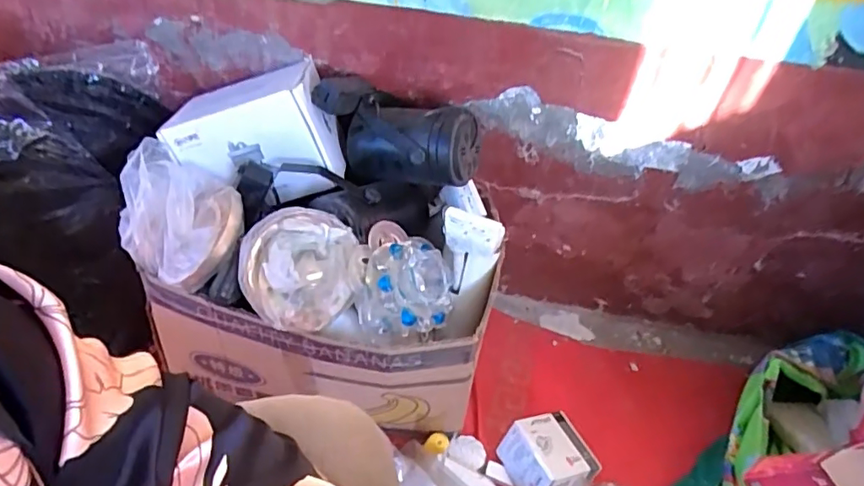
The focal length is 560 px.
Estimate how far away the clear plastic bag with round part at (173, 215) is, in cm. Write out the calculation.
Endpoints: (119, 178), (234, 248)
Physical size ≈ 15.6 cm
Size in pixels = √((234 - 119)² + (248 - 178)²) = 135 px
Distance from the camera = focal length × physical size / size in pixels = 560 × 15.6 / 135 = 64.7 cm
